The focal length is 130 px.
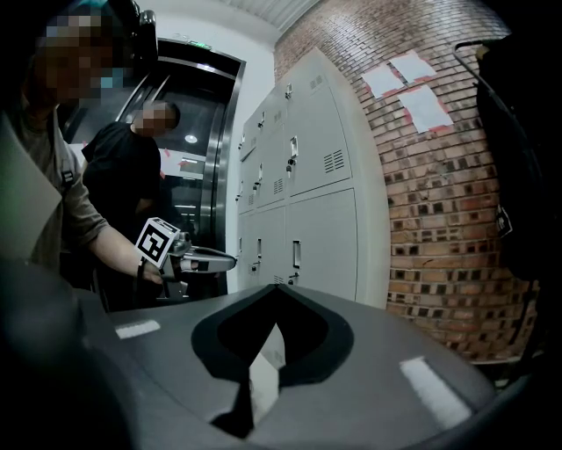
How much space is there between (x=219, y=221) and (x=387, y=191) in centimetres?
110.5

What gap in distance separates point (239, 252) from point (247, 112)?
1.36 metres

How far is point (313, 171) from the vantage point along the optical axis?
1.465 feet

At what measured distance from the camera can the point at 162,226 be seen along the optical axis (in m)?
0.21

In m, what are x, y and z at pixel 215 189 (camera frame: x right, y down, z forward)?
(-0.573, -0.287, 1.080)

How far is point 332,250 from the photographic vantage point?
0.38 m

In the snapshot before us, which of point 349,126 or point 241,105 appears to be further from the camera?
point 241,105

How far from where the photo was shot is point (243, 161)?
99.8 cm

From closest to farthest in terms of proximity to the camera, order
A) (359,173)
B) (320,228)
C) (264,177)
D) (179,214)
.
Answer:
(359,173) → (320,228) → (264,177) → (179,214)

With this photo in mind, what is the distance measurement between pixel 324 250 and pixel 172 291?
403 millimetres

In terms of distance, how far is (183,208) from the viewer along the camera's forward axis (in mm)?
975

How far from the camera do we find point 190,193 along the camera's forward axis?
1.01 meters

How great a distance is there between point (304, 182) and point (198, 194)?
3.258ft

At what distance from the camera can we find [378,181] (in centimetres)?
45.0

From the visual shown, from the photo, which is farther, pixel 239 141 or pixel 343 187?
pixel 239 141

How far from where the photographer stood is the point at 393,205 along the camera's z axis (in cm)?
53.1

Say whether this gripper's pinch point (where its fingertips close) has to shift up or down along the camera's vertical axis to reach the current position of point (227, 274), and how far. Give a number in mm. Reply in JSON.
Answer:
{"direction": "down", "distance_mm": 362}

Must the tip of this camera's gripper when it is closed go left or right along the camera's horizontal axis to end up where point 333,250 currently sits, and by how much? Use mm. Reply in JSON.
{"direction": "right", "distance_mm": 162}

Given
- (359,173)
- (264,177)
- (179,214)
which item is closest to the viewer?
(359,173)

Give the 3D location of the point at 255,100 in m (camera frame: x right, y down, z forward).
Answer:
(-0.288, -1.352, 1.160)

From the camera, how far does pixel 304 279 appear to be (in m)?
0.46

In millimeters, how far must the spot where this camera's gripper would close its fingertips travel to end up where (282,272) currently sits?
483

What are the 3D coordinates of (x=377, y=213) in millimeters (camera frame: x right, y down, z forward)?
(307, -29, 371)

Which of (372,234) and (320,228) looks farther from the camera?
(320,228)

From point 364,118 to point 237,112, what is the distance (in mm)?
1170

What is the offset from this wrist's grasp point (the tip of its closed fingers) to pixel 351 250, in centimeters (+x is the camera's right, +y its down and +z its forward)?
(19.8, 2.2, 22.3)

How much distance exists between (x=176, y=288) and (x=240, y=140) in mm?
1249
